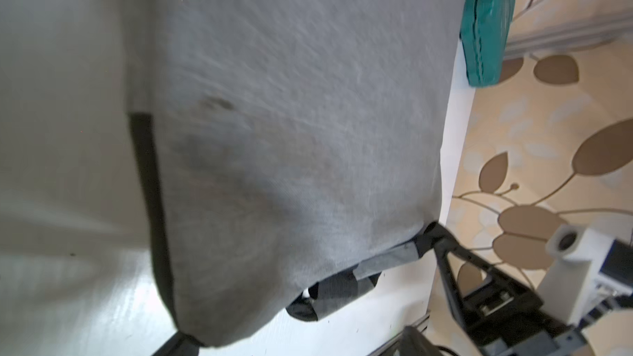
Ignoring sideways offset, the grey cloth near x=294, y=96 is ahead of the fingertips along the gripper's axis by 38 mm.
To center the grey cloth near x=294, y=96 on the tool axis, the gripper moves 2 mm to the left and 83 mm up.
